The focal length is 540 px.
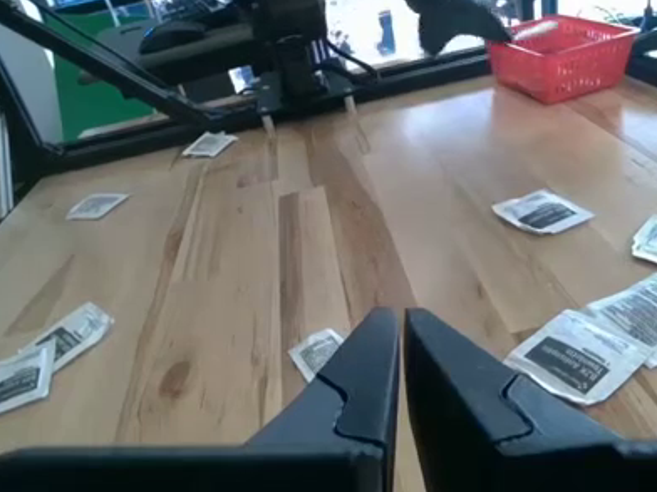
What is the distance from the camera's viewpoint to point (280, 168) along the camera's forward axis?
573 mm

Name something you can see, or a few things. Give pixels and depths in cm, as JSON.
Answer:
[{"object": "wooden counter", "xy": [309, 251], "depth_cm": 42.1}]

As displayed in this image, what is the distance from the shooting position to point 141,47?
0.94m

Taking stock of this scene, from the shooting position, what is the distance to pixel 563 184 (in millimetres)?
423

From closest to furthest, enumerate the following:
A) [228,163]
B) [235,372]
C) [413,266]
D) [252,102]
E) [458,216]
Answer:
[235,372], [413,266], [458,216], [228,163], [252,102]

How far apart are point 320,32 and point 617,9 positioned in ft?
10.32

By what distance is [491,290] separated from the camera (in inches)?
13.17

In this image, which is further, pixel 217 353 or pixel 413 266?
pixel 413 266

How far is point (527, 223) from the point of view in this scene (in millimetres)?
387

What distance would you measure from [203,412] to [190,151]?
17.19 inches

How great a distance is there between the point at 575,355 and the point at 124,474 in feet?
0.92

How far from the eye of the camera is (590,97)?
55.7 centimetres

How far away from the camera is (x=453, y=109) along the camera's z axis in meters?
0.61

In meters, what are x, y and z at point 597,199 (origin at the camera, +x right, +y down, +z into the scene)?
(0.201, -0.034, 0.394)

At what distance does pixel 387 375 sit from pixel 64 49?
71.6 cm

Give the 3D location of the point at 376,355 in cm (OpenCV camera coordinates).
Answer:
(0.7, 1.6, 8.1)

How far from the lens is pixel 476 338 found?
0.993 ft

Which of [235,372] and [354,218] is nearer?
[235,372]
